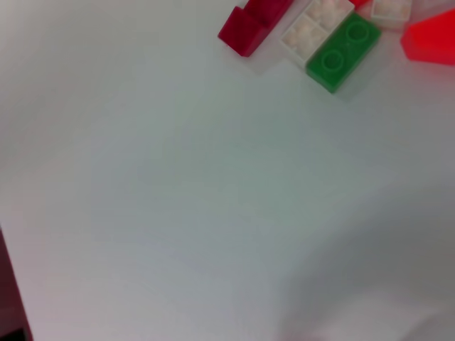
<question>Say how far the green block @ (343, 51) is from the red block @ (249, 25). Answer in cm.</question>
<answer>~4.3 cm</answer>
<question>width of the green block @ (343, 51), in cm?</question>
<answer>The green block @ (343, 51): about 1.7 cm.</answer>
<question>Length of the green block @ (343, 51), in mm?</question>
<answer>Estimated 32 mm.</answer>
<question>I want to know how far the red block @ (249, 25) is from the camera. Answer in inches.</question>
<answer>7.6 in or so.</answer>
